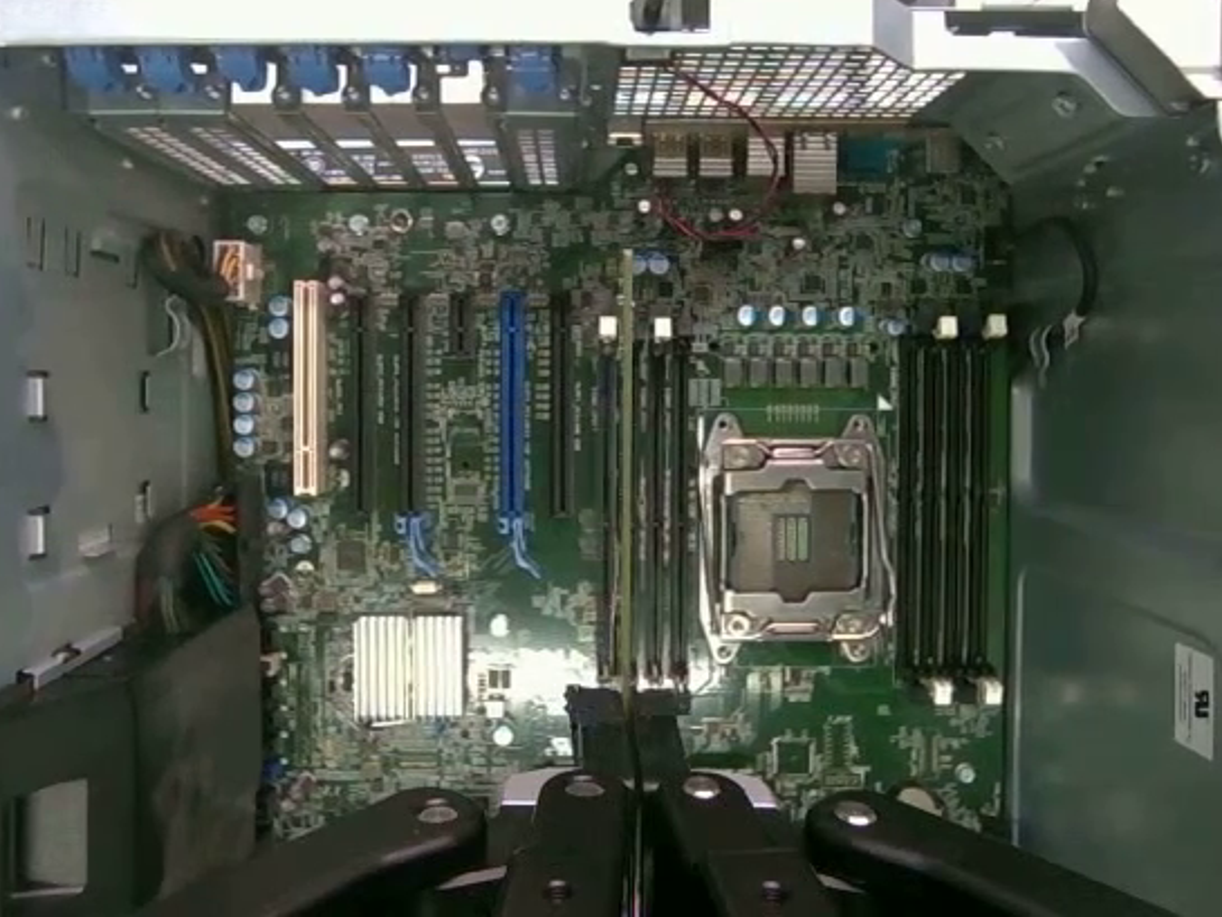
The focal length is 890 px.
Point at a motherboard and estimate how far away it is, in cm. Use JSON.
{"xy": [655, 429], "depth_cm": 36.3}
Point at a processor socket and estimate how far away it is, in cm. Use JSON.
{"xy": [794, 507], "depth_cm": 36.2}
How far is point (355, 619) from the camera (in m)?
0.364
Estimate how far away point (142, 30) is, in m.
0.212
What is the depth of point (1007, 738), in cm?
36.5
